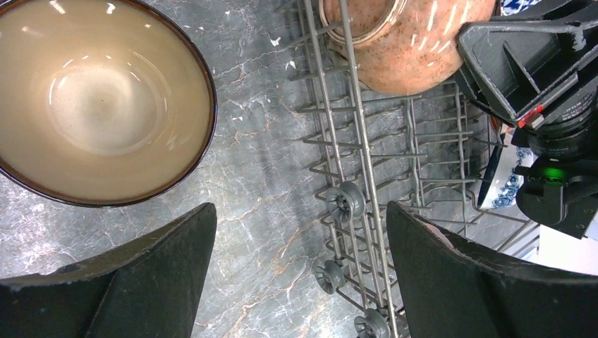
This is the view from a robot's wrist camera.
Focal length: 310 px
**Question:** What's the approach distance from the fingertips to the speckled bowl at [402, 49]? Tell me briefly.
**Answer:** Around 4.1 in forward.

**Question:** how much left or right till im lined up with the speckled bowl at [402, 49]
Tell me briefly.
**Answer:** About 2.6 in right, I think.

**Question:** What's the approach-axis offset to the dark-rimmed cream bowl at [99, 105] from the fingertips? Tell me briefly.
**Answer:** About 3.1 in, forward only.

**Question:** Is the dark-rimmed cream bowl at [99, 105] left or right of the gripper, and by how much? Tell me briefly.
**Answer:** I'd say 5.2 in left.

